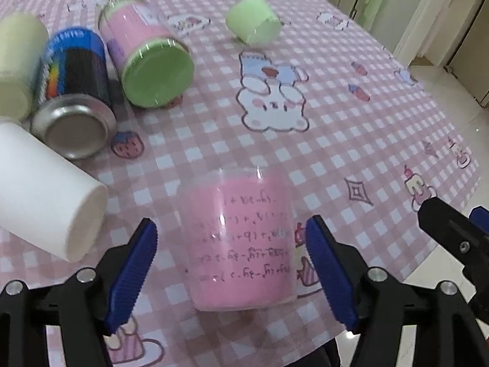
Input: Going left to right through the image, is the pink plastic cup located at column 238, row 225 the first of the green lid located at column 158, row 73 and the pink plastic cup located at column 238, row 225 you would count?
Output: no
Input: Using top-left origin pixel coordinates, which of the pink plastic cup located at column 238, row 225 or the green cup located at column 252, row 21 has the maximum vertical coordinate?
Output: the pink plastic cup
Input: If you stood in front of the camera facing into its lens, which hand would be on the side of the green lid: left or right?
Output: right
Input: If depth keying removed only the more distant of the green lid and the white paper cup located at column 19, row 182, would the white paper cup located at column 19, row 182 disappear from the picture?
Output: no
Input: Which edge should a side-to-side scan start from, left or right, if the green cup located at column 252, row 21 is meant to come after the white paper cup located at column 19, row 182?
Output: left
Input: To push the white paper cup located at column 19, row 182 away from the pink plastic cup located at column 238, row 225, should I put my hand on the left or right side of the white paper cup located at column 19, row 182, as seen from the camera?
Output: right
